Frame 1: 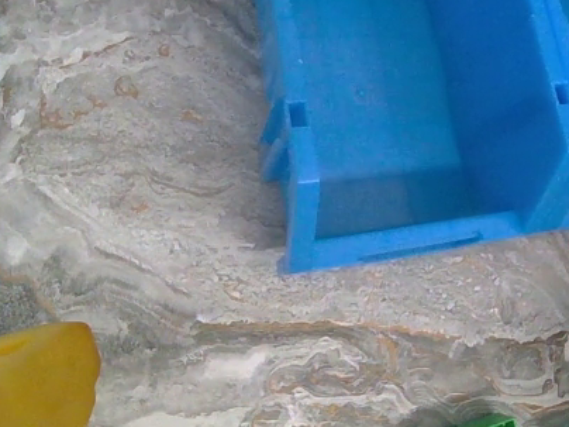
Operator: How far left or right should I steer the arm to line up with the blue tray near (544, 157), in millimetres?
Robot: 97 mm to the right.
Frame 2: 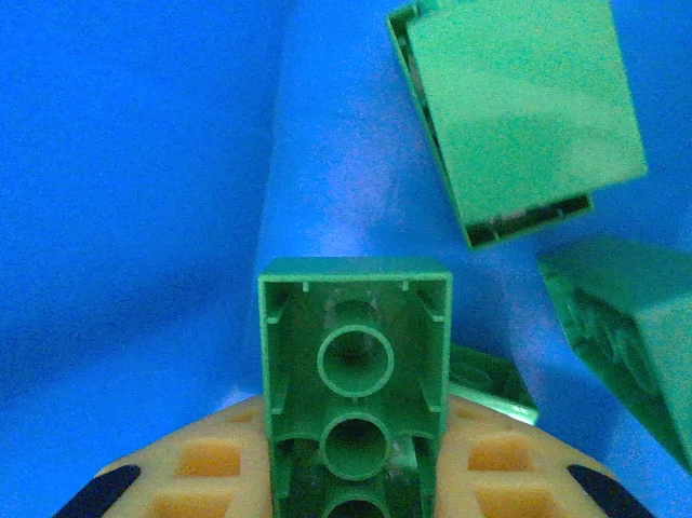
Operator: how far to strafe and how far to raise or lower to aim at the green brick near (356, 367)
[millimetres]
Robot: 1 mm to the right, then 19 mm up.
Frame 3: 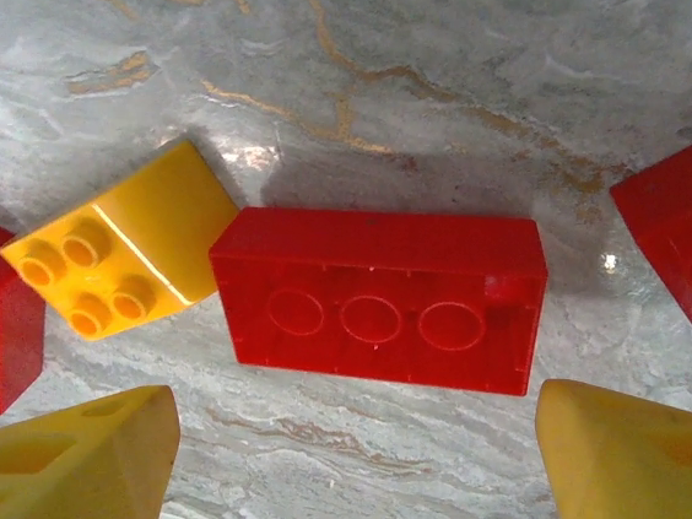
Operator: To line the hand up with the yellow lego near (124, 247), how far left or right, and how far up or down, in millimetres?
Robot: 51 mm to the left, then 23 mm up.
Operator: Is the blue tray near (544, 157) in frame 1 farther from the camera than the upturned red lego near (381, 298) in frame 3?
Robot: Yes.
